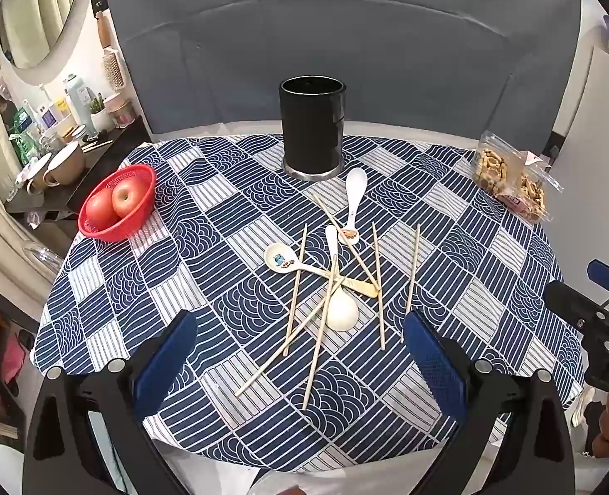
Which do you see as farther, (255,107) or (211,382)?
(255,107)

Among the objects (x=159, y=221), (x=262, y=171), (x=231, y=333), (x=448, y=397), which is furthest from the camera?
(x=262, y=171)

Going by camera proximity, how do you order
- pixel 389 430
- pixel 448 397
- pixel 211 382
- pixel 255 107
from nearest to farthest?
pixel 448 397
pixel 389 430
pixel 211 382
pixel 255 107

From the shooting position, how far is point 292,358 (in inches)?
10.57

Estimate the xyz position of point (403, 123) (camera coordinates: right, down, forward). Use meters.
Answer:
(0.238, -0.293, 0.528)

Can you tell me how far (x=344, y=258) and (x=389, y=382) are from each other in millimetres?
173

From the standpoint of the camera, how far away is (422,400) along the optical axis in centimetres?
23.0

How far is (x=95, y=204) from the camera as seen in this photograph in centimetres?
33.3

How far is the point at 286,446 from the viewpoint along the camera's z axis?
0.21 m

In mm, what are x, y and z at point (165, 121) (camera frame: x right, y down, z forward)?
(-378, -343, 560)

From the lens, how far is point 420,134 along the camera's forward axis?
0.53m

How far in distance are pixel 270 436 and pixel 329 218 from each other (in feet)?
0.99

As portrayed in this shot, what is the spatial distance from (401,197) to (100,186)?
0.57 meters

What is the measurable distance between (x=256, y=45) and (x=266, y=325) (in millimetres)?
523

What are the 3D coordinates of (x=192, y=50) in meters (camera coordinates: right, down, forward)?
(-0.247, -0.435, 0.401)

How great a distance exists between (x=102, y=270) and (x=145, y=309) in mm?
133

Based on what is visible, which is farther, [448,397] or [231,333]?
[231,333]

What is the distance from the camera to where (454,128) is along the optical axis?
50.7 cm

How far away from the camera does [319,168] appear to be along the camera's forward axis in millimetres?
419

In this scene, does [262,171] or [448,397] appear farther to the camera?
[262,171]

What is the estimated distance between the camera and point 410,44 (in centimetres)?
36.1

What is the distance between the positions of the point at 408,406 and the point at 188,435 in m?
0.25

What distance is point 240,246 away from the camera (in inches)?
14.11
